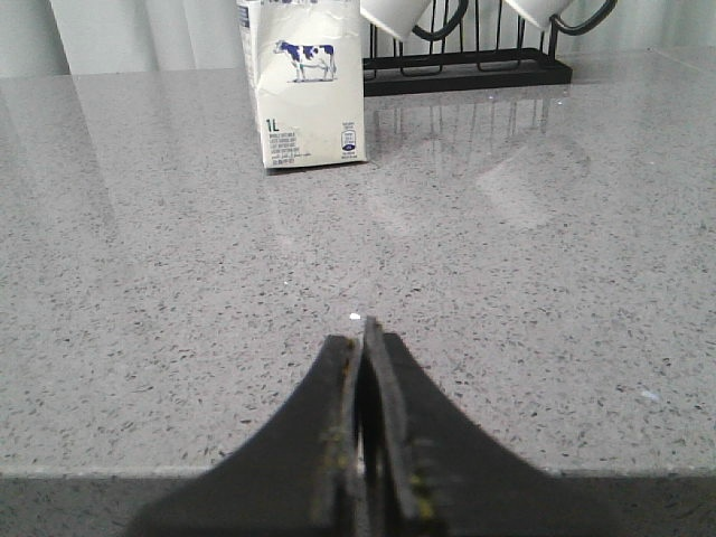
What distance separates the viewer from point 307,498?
5.7 centimetres

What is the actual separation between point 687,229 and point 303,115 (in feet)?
0.785

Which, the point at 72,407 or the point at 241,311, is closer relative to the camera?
the point at 72,407

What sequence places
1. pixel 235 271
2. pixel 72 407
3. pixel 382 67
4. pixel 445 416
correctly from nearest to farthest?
pixel 445 416 → pixel 72 407 → pixel 235 271 → pixel 382 67

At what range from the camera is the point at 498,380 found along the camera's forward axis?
0.665 feet

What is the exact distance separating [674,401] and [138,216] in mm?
297

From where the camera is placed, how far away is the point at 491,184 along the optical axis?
0.361 meters

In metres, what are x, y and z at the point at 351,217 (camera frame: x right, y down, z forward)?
(-0.004, -0.017, 0.327)

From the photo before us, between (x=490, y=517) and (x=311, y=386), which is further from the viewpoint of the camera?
(x=311, y=386)

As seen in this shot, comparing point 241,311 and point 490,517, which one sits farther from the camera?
point 241,311

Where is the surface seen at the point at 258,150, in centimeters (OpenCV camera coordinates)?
(-8.0, -7.6, 44.1)

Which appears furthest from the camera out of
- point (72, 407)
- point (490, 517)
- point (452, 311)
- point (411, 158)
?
point (411, 158)

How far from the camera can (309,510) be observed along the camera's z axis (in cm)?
5.3

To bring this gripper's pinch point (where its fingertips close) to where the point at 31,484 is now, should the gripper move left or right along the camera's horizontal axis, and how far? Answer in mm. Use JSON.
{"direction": "left", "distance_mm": 105}

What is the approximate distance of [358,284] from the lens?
0.866 feet

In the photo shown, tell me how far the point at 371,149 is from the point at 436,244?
0.519 ft

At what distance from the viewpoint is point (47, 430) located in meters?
0.194

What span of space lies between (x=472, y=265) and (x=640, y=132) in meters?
0.250

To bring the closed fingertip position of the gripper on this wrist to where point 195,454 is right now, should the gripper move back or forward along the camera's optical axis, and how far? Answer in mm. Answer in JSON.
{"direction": "forward", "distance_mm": 65}

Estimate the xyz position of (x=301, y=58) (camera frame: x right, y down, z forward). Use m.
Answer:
(-0.037, -0.121, 0.357)

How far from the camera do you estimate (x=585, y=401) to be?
0.193m

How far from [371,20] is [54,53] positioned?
1.595 feet

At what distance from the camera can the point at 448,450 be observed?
0.226 feet

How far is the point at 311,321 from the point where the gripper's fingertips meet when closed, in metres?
0.126

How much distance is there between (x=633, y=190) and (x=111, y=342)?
0.303 meters

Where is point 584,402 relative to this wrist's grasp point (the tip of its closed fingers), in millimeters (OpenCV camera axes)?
(78, 21, 76)

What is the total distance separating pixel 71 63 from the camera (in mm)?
740
